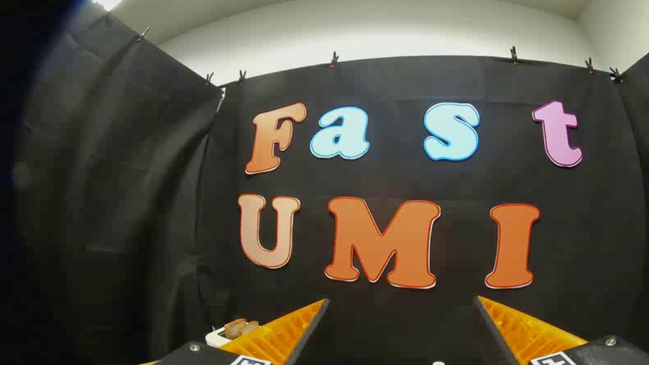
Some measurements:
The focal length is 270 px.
Measured from the camera, the point at (529,209) is 59.8 centimeters away.
The point at (499,227) appears at a camera distance of 62.5 centimeters.
The estimated depth of the point at (321,252) from the camera is 83.6 centimeters.
Given the point at (285,20) and the point at (437,322), the farther one from the lens is the point at (285,20).
Comparing the point at (416,343) and the point at (198,201), the smaller distance from the camera belongs to the point at (416,343).
The point at (321,252) and the point at (416,343) are 44.3 centimeters apart.
